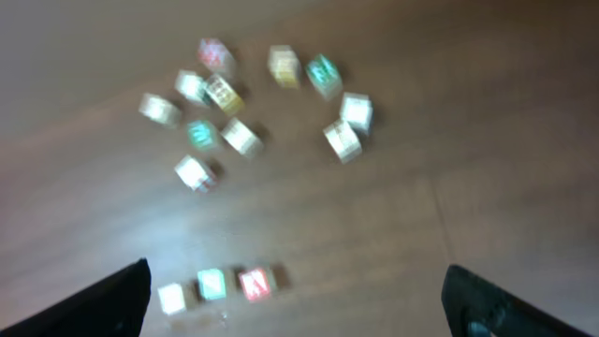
Question: Does the end effector need a leftward or rightward shift to align with the plain whitish cube @ (357, 108)?
Answer: right

Question: Could you tell me the side and height adjustment to line the gripper up with the green-faced cube @ (321, 69)? Use cm. Use signs: + is right and up.
Answer: (+3.0, +2.4)

Question: The stray cube @ (342, 137) sideways from the fingers: how far? Use cm. Positive means right.
Answer: +5.3

Question: What's the depth of the stray cube @ (342, 137) in this frame? Use cm.
Answer: 36.6

